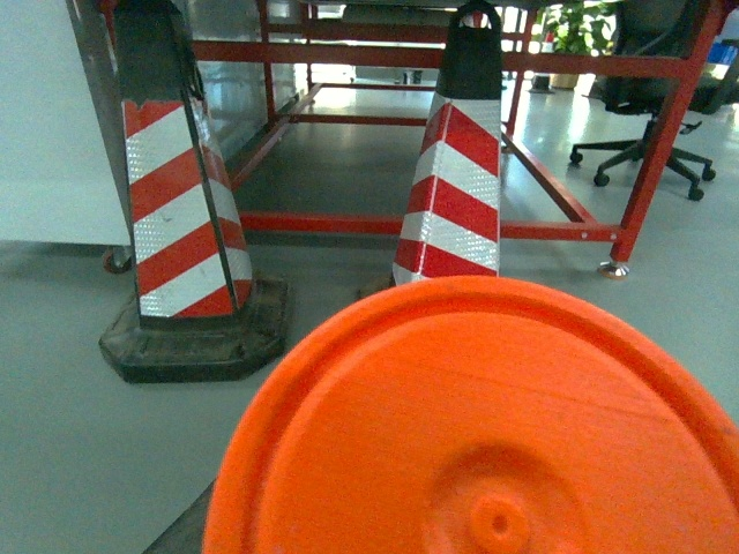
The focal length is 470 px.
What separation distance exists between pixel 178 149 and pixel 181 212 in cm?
11.2

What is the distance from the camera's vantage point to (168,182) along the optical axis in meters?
0.810

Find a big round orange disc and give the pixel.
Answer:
(485,428)

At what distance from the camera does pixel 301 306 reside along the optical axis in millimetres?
1161

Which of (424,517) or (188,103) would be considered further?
(188,103)

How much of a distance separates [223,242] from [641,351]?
0.877 metres

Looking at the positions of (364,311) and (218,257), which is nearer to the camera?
(364,311)

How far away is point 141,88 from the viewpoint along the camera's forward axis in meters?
0.744

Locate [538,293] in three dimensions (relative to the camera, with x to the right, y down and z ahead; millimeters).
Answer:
(27, 1, 76)

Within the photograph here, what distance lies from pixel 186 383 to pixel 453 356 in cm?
93.8

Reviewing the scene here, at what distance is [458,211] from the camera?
0.890m

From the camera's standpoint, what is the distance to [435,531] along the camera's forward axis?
0.227 feet

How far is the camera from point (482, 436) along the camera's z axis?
0.237 feet

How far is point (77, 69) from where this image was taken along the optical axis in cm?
97.8

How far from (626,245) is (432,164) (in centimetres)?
73.6

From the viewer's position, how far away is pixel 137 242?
84.4 centimetres

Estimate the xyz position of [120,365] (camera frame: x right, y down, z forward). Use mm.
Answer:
(-486, 148, 881)

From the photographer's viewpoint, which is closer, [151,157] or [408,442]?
[408,442]
